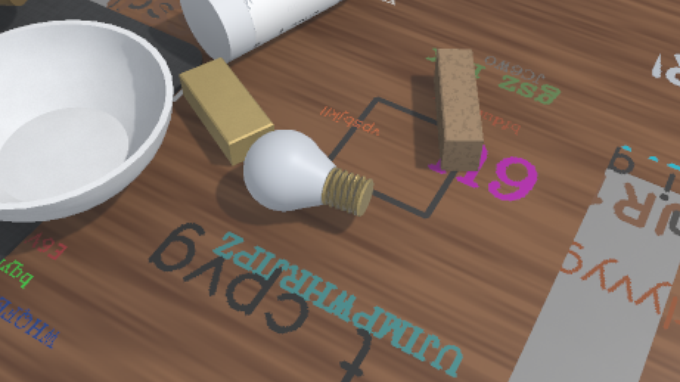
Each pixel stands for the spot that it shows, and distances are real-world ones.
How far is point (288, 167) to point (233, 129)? 1.8 in
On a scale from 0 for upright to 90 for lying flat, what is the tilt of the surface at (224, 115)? 90 deg
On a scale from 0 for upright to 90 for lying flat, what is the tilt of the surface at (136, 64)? 24 deg
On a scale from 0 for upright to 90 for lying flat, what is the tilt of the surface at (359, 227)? 90 deg
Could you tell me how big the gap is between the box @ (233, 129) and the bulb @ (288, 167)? 0.4 in
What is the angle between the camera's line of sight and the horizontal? 53 deg
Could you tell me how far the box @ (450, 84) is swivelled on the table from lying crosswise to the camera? 89 deg
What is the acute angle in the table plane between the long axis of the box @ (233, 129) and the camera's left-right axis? 58 deg
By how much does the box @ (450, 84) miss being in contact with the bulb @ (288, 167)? 1.5 in
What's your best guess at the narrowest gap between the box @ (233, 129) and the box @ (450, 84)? 3.0 in
